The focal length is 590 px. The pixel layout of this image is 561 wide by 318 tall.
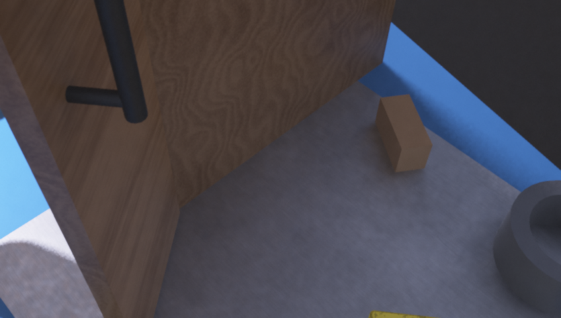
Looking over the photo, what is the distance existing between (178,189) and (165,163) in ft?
0.214

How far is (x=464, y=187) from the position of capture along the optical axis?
0.574 meters

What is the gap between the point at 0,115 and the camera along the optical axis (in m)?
0.619

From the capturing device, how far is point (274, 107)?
1.858 feet

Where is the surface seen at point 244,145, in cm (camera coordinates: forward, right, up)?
(56.7, -3.5, 1.3)

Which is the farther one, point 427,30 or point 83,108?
point 427,30

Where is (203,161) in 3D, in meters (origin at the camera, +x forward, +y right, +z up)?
(0.531, -0.070, -0.002)

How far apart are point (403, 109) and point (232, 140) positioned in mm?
175

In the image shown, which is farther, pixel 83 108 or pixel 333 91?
pixel 333 91

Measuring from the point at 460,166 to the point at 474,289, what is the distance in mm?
135

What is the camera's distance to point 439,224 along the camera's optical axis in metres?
0.546

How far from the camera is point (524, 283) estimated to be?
0.488 metres

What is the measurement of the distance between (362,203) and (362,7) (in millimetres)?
191

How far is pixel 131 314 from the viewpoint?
41.2 cm

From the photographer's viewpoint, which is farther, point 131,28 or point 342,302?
point 342,302

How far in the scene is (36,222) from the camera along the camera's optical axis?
1.761 ft

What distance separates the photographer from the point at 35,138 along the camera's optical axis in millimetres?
253

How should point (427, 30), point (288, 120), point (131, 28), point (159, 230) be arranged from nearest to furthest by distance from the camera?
point (131, 28) < point (159, 230) < point (288, 120) < point (427, 30)

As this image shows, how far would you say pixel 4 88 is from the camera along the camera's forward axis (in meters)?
0.230

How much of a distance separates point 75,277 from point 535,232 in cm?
41.4

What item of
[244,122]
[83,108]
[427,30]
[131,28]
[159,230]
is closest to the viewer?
[83,108]

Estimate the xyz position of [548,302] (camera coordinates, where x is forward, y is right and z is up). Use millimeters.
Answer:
(482, 220, -117)

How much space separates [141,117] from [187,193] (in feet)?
0.908
